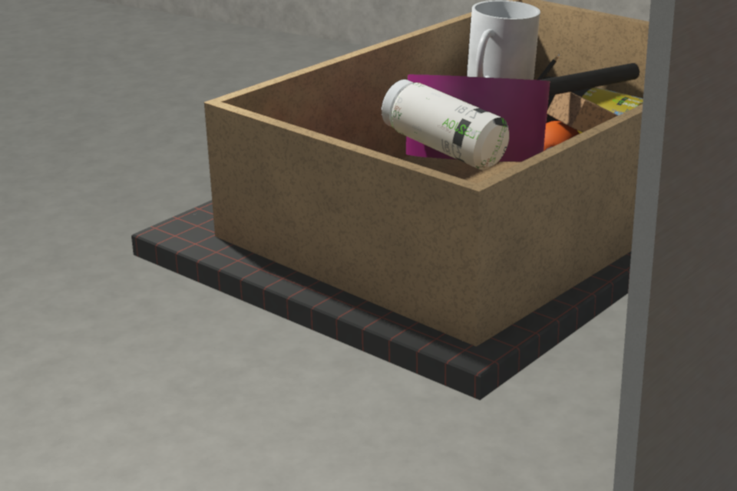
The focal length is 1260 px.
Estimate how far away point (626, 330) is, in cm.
107.1
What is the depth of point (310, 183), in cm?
136.2
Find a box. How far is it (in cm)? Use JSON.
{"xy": [578, 112], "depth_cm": 156.9}
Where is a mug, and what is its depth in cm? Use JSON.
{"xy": [503, 40], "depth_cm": 164.1}
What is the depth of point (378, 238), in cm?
131.7
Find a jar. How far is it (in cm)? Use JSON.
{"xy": [446, 123], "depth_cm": 137.3}
